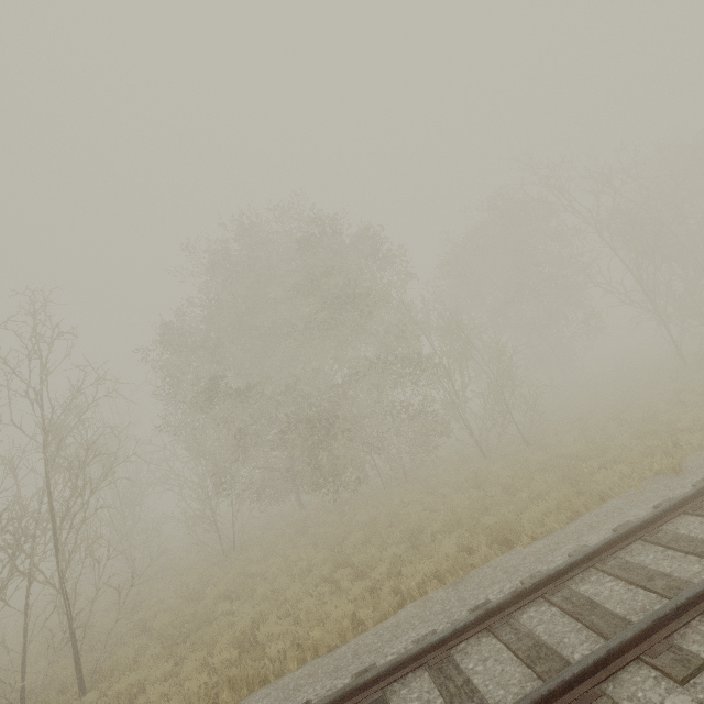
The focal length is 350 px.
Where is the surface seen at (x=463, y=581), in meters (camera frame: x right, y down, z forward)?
(2.14, 4.39, 6.74)

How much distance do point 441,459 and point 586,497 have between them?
34.3 feet

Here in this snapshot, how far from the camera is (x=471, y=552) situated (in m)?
8.64

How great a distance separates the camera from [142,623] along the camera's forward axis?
459 inches

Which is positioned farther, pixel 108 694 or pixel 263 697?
pixel 108 694

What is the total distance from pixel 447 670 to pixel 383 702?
885 millimetres

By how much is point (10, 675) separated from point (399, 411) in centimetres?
1697

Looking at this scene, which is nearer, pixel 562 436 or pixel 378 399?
pixel 562 436

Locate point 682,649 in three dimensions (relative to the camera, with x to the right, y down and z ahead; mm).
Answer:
(3406, 3066, 3627)

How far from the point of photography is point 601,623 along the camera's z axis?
4.32 metres

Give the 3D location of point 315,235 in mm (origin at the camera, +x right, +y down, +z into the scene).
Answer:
(-1660, -5229, 15859)

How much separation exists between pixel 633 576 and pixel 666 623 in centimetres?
104

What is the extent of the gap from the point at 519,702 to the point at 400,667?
1764 mm

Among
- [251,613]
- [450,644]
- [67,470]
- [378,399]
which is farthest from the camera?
[378,399]

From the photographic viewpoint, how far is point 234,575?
13242 millimetres

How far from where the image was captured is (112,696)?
804cm

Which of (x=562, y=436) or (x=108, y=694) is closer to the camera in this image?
(x=108, y=694)

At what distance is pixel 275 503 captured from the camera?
20219 mm

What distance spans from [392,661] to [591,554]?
11.3 feet

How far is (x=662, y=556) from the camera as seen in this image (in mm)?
5148

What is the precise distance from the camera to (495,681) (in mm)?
4152

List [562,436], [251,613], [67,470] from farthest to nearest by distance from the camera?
[562,436] > [67,470] > [251,613]

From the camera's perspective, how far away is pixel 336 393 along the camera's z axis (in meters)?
17.3
